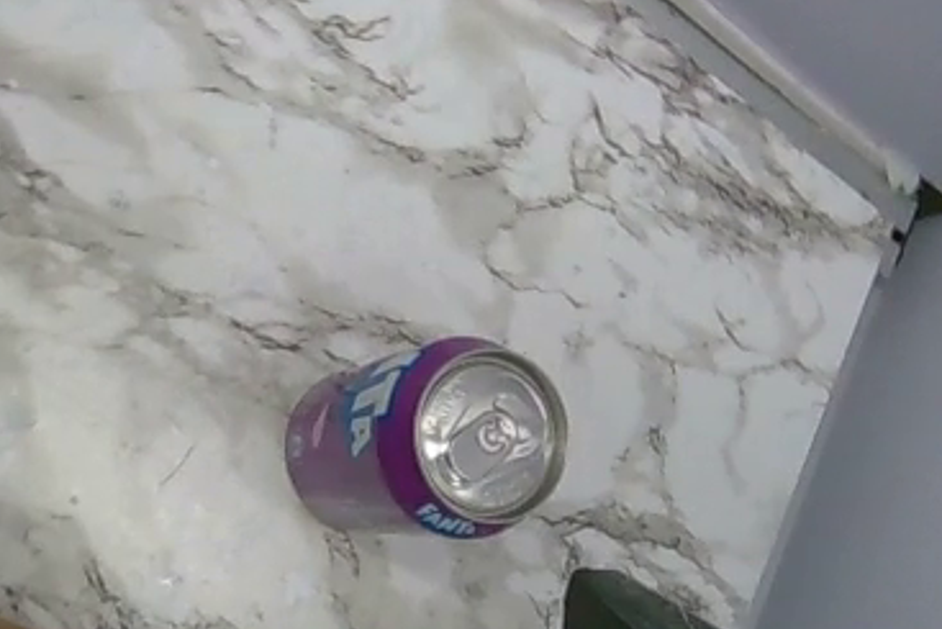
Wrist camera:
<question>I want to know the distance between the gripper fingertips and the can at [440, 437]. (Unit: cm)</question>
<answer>16.6 cm</answer>
